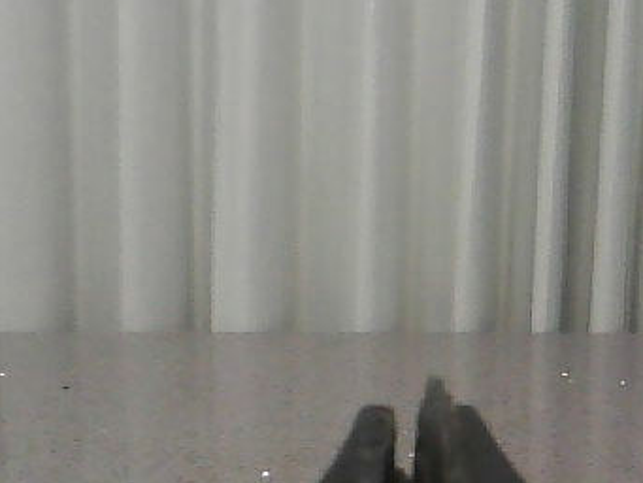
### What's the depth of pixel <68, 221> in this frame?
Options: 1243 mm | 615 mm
1243 mm

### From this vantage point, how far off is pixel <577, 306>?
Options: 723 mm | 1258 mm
1258 mm

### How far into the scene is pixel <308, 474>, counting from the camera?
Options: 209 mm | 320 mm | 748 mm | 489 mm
748 mm

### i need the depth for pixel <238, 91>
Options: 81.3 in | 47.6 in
47.6 in

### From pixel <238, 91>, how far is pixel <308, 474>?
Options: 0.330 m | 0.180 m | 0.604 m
0.604 m

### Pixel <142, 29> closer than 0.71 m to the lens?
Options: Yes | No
No

